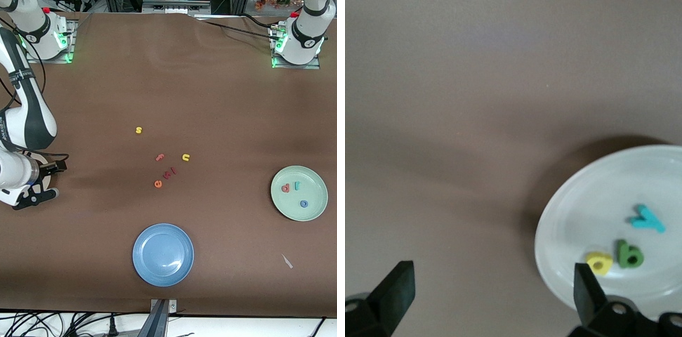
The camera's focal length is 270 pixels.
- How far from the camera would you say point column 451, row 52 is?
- 22.0 centimetres
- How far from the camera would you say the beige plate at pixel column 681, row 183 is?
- 24.5 centimetres
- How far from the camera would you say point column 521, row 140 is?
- 24.4 centimetres
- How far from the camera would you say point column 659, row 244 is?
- 27.4 centimetres
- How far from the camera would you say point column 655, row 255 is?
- 27.9 centimetres
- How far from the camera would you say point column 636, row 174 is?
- 24.5 centimetres
